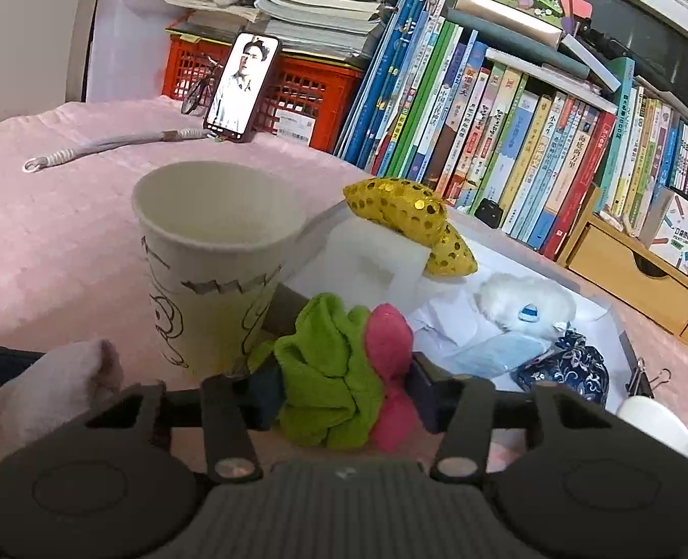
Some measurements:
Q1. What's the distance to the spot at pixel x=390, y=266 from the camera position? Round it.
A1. 24 cm

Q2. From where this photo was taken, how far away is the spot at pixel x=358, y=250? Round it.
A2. 24 cm

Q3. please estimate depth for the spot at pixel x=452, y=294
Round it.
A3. 24 cm

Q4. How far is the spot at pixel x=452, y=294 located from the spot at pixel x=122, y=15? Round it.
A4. 65 cm

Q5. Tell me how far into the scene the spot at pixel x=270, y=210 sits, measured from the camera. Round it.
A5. 17 cm

